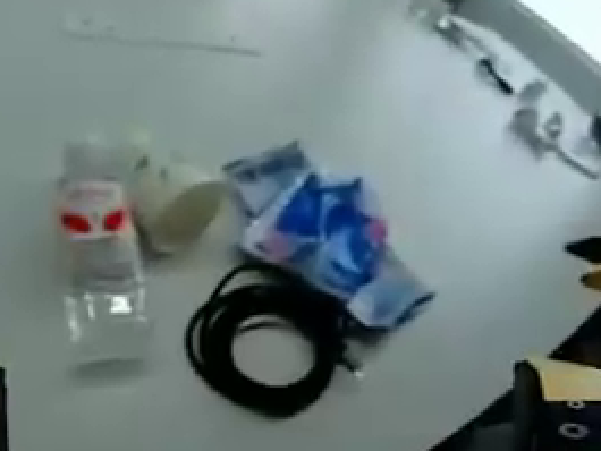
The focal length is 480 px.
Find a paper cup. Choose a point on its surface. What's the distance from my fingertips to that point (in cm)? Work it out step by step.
Where the fingertips would meet: at (233, 353), depth ≈ 12.4 cm
Paper cup: at (175, 196), depth ≈ 33.9 cm
Ahead = object depth - fingertip depth = 33.9 - 12.4 = 21.5 cm
Right of the fingertips ≈ -4.5 cm
Down from the fingertips ≈ -3.0 cm
Total distance = √(ahead² + right² + down²) = √(21.5² + (-4.5)² + (-3.0)²) = 22.2 cm
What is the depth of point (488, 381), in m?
0.38
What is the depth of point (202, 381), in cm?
30.1
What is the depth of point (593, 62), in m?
1.96
